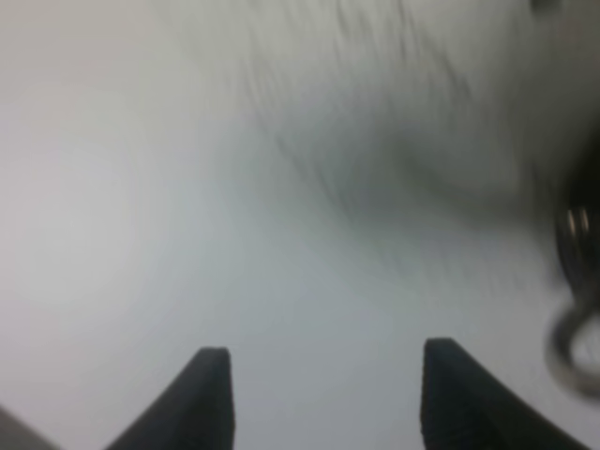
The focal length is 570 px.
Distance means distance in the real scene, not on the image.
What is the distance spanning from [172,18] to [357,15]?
0.190ft

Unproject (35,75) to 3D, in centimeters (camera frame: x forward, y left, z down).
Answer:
(18.2, 8.4, -4.8)

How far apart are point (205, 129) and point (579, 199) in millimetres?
130

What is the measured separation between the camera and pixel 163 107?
0.611 feet

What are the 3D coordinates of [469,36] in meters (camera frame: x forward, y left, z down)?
(0.184, -0.053, -0.061)

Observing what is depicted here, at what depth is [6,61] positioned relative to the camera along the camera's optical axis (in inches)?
7.10

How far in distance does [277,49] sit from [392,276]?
0.088 metres

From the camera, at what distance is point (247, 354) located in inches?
8.31

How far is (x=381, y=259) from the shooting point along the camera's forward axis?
0.204 meters

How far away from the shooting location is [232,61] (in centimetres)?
18.3

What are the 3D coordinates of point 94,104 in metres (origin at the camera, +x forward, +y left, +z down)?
(0.185, 0.067, -0.039)

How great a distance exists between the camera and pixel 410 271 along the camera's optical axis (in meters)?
0.205

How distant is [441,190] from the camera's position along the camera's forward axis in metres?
0.198

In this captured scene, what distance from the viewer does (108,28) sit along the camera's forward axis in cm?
17.9

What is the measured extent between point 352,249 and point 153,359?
0.273 feet

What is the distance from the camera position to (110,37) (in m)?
0.180

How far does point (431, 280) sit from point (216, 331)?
8.0 centimetres

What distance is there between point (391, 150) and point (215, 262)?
73 millimetres

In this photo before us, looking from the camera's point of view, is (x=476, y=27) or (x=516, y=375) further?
(x=516, y=375)
